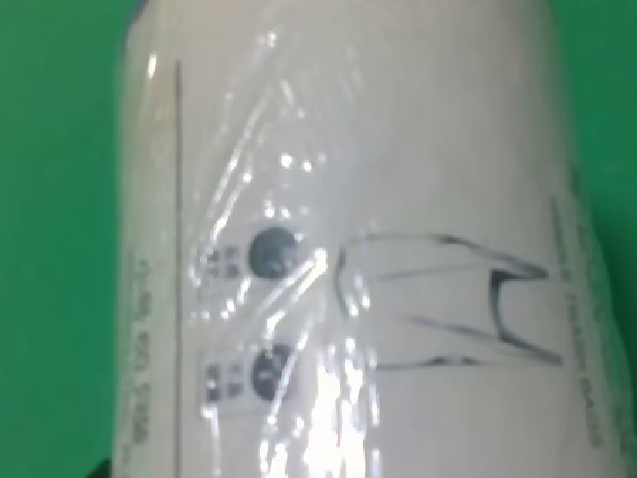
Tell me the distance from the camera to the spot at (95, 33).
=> 207 millimeters
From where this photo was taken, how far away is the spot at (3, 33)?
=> 207 millimeters
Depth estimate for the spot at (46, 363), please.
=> 190 millimeters
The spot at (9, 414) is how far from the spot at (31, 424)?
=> 5 millimeters
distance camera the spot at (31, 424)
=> 187 millimeters
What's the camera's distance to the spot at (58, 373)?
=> 190 millimeters
